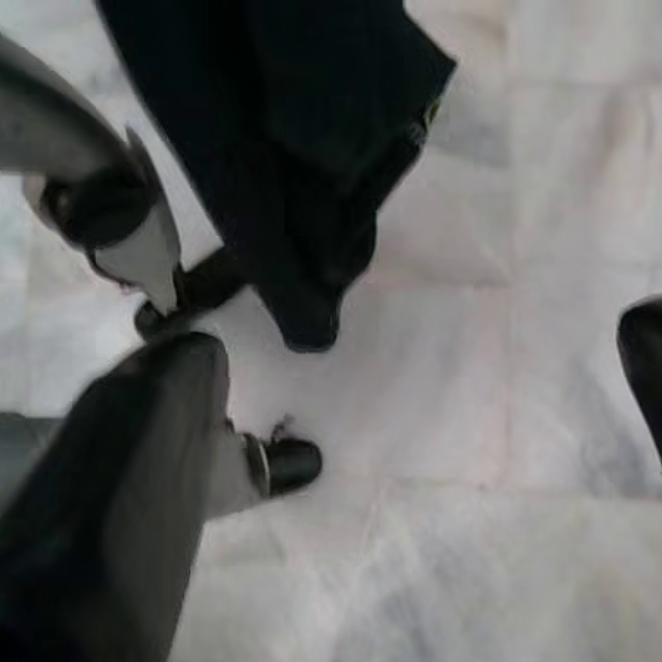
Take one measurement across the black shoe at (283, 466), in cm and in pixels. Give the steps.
Real size ≈ 6.7 cm
Edges: (283, 438), (283, 494)
Size in pixels = 494 - 438 = 56 px
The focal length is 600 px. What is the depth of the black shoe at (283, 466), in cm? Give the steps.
Depth = focal length × real size / size in pixels = 600 × 6.7 / 56 = 71.8 cm
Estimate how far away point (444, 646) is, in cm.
72.0
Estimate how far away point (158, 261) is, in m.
0.506
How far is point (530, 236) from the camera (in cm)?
83.6
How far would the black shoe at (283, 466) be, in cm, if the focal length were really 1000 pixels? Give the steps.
Depth = focal length × real size / size in pixels = 1000 × 6.7 / 56 = 119.6 cm
